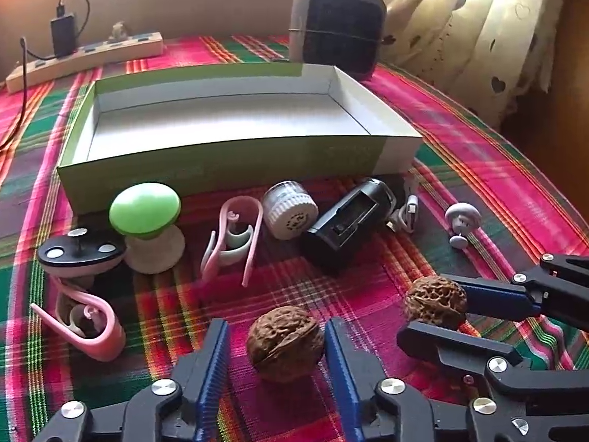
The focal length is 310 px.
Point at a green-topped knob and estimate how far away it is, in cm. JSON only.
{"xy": [147, 217], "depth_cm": 12.7}
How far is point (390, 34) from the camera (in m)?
0.533
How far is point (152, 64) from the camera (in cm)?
34.4
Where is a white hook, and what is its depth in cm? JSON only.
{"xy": [462, 222], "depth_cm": 17.9}
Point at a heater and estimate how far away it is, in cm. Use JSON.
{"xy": [337, 28], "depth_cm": 30.1}
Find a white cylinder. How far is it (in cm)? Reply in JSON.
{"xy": [290, 217], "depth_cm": 15.4}
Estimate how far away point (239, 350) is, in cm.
12.6
